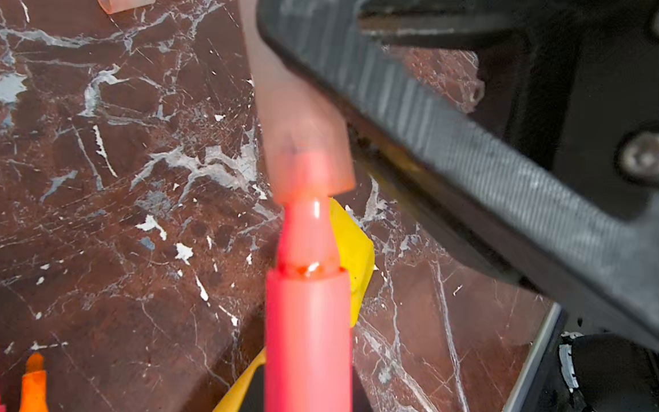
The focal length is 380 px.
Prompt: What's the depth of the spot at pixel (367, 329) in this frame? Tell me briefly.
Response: It's 27.8 cm away.

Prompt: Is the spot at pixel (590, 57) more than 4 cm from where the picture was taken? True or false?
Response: true

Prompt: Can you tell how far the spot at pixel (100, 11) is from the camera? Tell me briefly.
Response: Maybe 23.7 cm.

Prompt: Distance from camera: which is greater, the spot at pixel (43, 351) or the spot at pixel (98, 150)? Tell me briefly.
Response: The more distant is the spot at pixel (98, 150).

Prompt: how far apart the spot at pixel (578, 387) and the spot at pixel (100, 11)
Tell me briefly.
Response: About 48.5 cm.

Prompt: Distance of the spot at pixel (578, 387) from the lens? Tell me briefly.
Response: Its depth is about 37.8 cm.

